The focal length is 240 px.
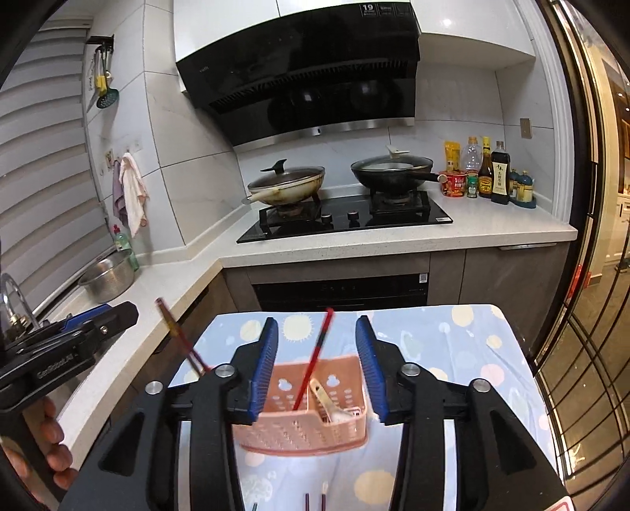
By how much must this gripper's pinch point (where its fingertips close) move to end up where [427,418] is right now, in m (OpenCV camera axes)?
(0.031, 0.008, -0.074)

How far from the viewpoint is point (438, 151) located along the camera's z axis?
3.279 feet

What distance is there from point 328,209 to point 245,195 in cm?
53.8

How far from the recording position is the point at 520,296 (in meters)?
0.675

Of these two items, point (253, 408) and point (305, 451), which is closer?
point (253, 408)

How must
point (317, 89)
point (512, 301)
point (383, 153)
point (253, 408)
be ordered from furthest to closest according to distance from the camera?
1. point (383, 153)
2. point (317, 89)
3. point (512, 301)
4. point (253, 408)

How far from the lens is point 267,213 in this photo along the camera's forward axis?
1025 millimetres

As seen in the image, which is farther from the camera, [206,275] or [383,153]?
[383,153]

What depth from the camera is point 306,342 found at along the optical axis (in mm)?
456

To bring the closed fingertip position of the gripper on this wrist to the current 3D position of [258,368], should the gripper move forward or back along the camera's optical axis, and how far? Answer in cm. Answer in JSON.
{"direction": "back", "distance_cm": 4.8}

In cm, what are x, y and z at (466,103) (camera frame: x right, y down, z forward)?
(73.9, -79.7, 84.1)

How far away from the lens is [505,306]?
70.6 centimetres

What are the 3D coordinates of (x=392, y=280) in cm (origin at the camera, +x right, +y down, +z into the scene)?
(23.5, 5.0, 73.3)

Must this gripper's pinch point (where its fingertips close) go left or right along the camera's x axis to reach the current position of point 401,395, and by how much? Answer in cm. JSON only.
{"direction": "right", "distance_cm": 2.7}

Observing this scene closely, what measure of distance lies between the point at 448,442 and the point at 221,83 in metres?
1.186

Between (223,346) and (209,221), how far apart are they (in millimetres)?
639

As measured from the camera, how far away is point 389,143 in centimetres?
103.1

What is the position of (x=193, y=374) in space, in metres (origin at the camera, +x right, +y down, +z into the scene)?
(-0.253, 0.225, 0.418)

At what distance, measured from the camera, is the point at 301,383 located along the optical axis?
266mm

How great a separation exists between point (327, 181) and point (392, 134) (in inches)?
16.01

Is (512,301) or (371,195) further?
(371,195)

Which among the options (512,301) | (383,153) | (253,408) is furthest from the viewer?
(383,153)

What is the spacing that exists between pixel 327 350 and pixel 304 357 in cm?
4.4

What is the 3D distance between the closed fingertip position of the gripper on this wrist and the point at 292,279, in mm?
664

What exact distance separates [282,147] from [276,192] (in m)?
0.434

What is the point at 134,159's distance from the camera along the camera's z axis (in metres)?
0.650

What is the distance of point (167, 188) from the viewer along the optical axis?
70.7cm
